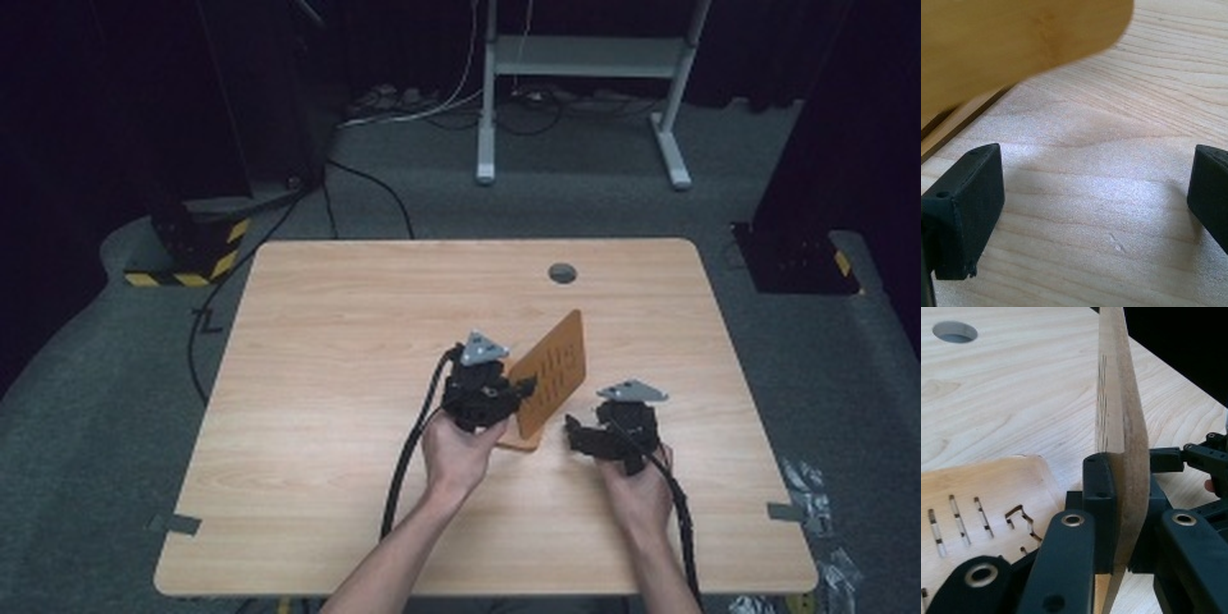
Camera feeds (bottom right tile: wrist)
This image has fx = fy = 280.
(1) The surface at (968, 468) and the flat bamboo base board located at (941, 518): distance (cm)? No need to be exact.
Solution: That's roughly 4 cm.
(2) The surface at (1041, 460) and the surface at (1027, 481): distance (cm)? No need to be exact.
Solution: That's roughly 3 cm.
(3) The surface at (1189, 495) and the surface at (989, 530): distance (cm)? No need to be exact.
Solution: That's roughly 18 cm.
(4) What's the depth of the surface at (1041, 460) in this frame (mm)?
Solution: Somewhere near 239 mm.
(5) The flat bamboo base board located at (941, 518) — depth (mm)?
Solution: Estimated at 185 mm.
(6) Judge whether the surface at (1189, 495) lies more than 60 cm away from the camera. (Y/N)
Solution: N
